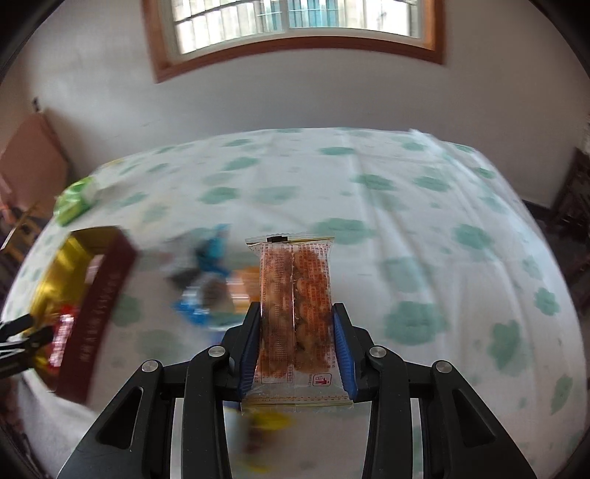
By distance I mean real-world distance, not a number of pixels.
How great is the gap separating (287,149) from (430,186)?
0.885ft

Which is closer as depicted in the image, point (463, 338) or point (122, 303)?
point (463, 338)

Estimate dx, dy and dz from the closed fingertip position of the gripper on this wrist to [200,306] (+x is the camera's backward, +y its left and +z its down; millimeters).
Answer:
(-67, 90, 17)

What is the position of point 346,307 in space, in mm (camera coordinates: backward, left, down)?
(-199, -46, 53)

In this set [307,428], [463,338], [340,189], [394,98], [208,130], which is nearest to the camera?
[307,428]

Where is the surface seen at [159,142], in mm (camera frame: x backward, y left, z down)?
(-1179, 901, -705)

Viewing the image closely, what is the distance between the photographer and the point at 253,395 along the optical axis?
9.1cm

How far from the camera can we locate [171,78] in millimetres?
861

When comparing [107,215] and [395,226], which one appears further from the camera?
[107,215]

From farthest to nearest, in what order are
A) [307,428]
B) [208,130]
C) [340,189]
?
[208,130], [340,189], [307,428]

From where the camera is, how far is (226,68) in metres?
0.840

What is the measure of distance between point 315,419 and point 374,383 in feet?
0.370

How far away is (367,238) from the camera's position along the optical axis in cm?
25.0

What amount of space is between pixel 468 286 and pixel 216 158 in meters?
0.479

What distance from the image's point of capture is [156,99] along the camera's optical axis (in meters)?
0.956

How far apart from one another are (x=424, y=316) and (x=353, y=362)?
15.1 centimetres

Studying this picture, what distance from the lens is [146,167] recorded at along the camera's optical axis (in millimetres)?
465

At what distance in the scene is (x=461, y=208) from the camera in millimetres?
274

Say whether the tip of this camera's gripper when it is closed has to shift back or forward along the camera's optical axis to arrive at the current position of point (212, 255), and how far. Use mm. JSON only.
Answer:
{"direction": "forward", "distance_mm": 89}

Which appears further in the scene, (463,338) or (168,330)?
(168,330)

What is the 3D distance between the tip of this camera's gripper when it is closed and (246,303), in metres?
0.061

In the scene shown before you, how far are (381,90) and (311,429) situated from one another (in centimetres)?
122.6

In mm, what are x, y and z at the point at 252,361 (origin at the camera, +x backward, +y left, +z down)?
(-82, 18, 45)

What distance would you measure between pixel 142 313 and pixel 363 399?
243mm

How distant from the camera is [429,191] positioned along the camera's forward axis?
30.3 centimetres

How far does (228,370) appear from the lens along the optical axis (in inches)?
2.75

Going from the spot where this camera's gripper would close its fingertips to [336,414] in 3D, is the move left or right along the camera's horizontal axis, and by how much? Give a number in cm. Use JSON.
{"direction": "right", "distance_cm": 3.0}
